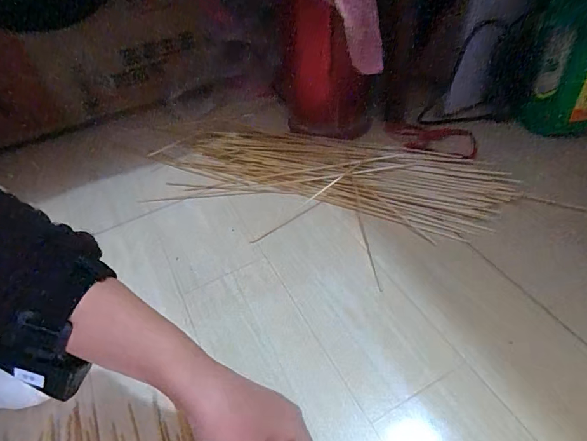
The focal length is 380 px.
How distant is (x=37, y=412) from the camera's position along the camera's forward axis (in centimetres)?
38.8

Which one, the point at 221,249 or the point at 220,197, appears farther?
the point at 220,197

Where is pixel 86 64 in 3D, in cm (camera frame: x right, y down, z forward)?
(-37.5, -28.2, 69.0)

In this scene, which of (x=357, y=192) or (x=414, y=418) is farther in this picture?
(x=357, y=192)

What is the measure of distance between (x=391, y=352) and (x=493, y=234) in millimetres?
220

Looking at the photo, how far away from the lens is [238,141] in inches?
25.74

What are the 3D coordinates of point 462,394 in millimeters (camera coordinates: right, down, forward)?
(168, 173, 377)

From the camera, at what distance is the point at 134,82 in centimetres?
72.3

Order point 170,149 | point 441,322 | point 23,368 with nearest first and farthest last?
point 23,368 < point 441,322 < point 170,149

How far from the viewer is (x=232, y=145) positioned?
25.65 inches

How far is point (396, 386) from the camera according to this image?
0.384 meters

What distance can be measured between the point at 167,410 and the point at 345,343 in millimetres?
195

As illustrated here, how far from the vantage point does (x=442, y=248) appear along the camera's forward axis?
19.48 inches

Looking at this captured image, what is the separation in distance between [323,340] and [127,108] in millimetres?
595

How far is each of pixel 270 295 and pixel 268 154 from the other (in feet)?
0.846

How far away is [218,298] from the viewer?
1.543 feet

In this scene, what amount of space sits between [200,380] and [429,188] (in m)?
0.417

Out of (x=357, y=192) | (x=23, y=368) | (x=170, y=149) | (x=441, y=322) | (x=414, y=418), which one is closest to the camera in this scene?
(x=23, y=368)

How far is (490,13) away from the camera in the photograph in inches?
22.75

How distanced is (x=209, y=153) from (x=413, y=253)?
1.247 feet

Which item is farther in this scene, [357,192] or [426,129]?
[426,129]

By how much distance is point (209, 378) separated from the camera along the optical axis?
0.906ft

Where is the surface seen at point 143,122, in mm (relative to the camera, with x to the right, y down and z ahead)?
(-295, -192, 748)
